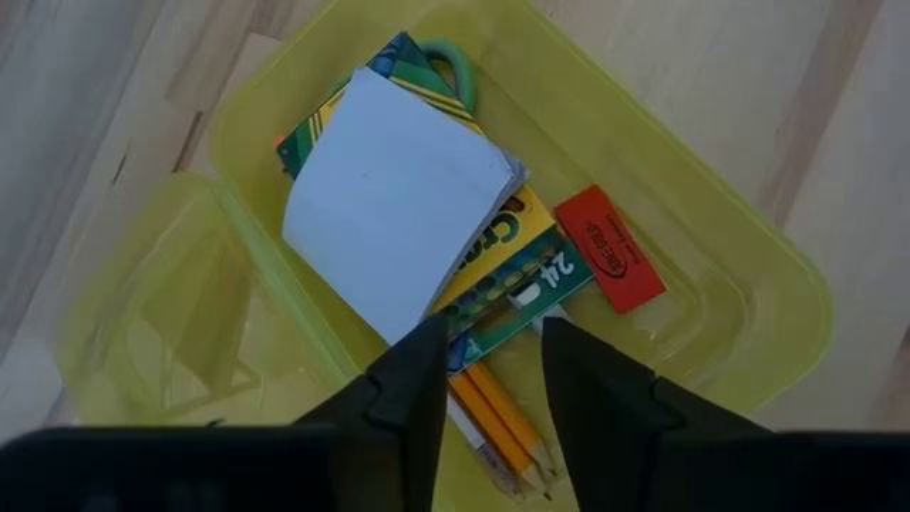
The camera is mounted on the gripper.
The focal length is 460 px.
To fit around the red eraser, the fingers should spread 2.0 centimeters.
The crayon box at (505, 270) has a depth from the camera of 16.7 centimeters.
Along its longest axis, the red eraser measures 5.0 centimeters.
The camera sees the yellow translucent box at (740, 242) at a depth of 18.8 centimeters.
